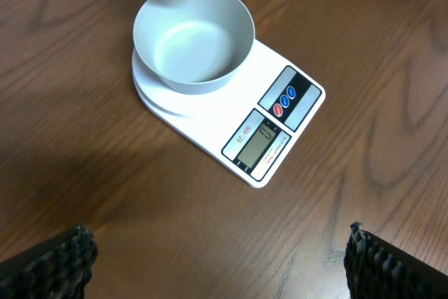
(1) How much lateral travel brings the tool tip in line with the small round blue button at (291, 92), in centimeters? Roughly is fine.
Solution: right 8 centimeters
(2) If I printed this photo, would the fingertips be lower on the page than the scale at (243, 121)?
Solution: yes
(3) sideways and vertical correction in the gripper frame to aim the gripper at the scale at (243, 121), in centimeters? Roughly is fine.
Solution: right 2 centimeters, down 4 centimeters
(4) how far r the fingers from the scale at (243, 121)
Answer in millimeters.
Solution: 224 millimeters
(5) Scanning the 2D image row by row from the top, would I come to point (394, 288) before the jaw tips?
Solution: no
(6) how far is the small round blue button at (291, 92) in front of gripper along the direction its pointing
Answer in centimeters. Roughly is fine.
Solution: 25 centimeters
